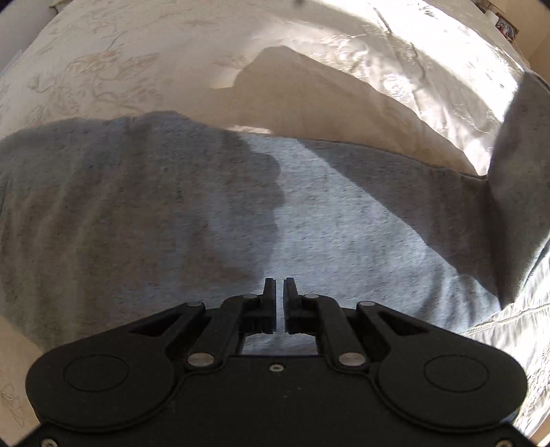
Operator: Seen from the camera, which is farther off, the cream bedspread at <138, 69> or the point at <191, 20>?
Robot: point at <191, 20>
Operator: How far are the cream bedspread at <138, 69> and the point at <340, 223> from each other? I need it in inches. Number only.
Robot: 11.6
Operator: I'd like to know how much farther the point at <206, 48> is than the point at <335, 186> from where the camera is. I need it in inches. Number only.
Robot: 1.9
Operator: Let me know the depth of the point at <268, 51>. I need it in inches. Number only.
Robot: 10.4
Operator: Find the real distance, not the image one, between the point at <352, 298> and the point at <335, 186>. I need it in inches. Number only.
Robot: 3.6
